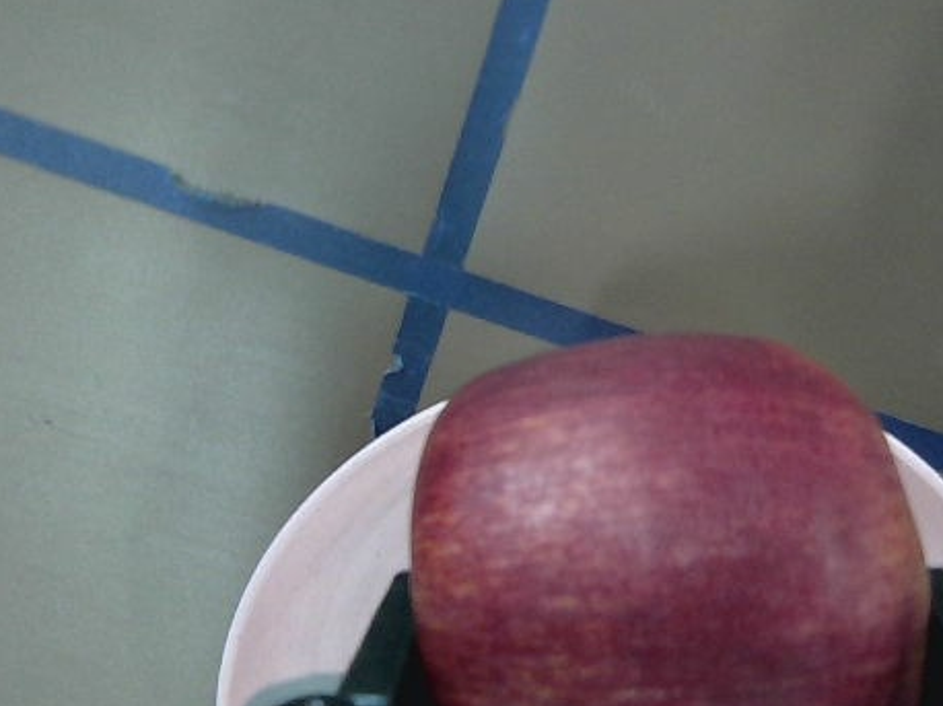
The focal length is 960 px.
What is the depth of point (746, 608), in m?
0.12
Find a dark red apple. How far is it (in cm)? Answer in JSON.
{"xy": [670, 579], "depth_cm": 12.2}
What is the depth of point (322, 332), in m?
0.23
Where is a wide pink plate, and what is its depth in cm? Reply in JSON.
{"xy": [318, 589], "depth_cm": 22.7}
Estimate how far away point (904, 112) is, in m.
0.22
